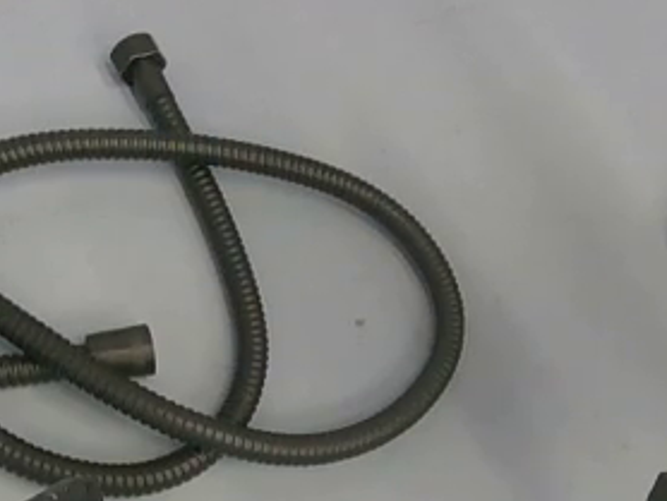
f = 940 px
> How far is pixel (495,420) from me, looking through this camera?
Approximately 0.431 meters.
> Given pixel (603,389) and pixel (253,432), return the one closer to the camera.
Pixel (253,432) is the nearer one.
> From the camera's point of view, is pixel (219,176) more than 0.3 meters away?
yes
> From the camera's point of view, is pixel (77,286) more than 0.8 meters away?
no
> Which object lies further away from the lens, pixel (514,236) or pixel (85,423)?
The farther one is pixel (514,236).
